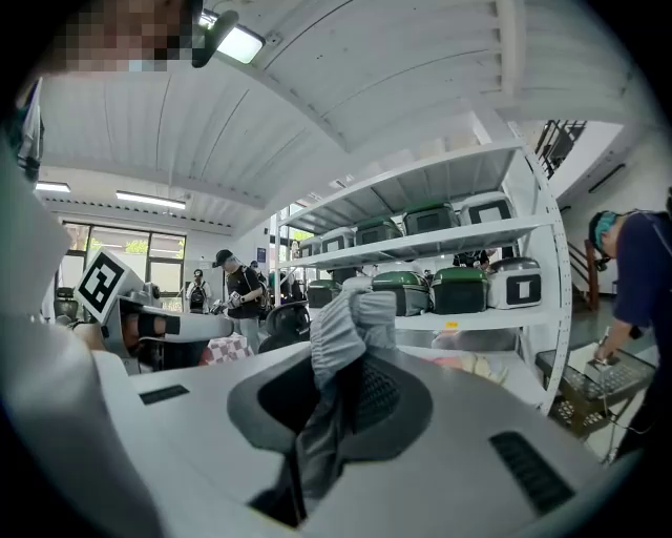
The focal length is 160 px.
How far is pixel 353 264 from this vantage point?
5.254 ft

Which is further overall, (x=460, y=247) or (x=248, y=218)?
(x=248, y=218)

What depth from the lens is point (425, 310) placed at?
31.98 inches

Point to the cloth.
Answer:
[351,315]

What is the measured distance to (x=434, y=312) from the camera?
30.55 inches

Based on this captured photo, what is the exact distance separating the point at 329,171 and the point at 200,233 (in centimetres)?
374.1

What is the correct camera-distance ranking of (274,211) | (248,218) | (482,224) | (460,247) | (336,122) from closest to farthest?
(482,224) < (460,247) < (336,122) < (274,211) < (248,218)

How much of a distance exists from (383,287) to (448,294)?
360 millimetres

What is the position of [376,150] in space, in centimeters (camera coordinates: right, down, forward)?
(43.3, -127.4, 148.3)

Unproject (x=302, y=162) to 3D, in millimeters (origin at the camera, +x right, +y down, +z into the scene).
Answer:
(-466, -1444, 1929)

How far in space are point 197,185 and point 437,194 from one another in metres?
3.15

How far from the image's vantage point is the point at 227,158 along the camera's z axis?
5.250 feet

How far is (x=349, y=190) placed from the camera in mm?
1000

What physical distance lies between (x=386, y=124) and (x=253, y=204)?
98.32 inches

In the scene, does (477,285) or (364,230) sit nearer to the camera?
(477,285)

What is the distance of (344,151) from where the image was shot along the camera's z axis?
154.8 cm

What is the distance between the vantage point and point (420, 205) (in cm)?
80.7

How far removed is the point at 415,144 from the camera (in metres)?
1.29
